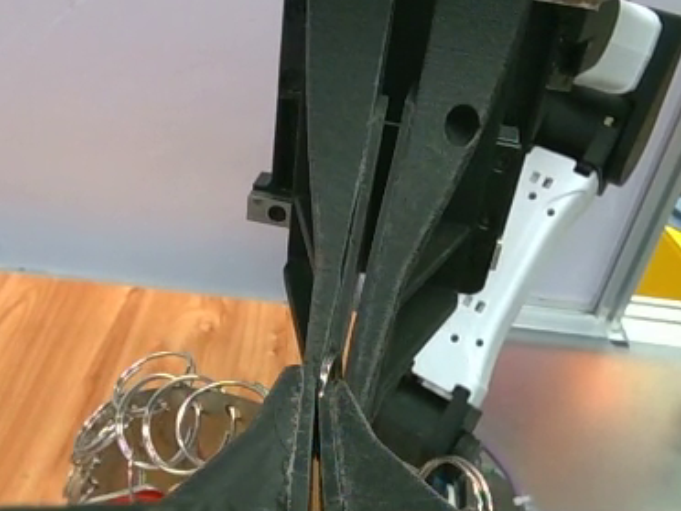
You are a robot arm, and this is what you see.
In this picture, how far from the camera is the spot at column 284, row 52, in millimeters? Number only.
188

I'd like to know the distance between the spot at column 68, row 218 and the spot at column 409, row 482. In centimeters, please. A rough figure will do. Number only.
82

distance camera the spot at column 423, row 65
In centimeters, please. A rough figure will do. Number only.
17

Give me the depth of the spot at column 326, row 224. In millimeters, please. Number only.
163

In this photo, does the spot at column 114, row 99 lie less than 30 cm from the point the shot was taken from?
no

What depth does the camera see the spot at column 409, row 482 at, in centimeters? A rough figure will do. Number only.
9

